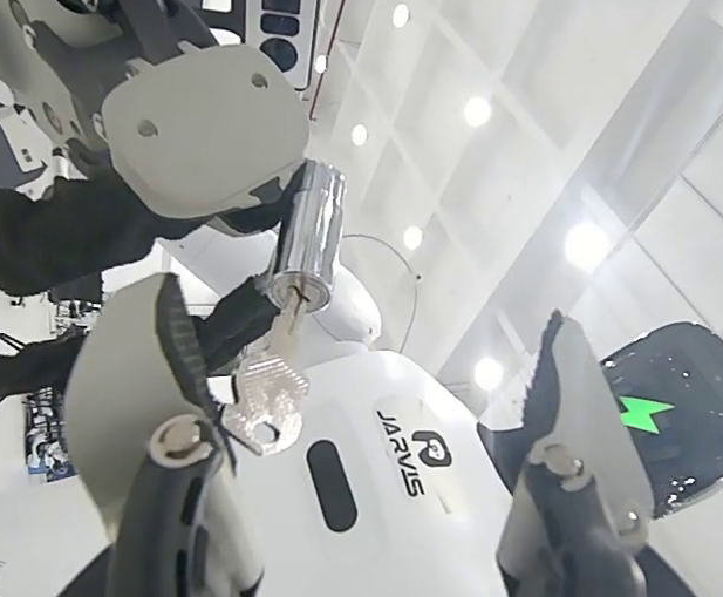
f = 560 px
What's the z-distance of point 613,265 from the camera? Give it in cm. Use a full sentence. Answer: The camera is separated from point 613,265 by 439.0 cm.
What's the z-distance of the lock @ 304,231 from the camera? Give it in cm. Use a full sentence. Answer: The camera is separated from the lock @ 304,231 by 16.2 cm.
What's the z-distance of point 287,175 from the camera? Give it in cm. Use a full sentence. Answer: The camera is separated from point 287,175 by 17.2 cm.
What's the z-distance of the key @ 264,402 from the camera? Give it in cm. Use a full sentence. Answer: The camera is separated from the key @ 264,402 by 12.5 cm.
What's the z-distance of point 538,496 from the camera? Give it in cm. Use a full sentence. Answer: The camera is separated from point 538,496 by 8.3 cm.
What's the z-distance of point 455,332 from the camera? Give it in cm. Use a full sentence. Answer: The camera is separated from point 455,332 by 602.1 cm.
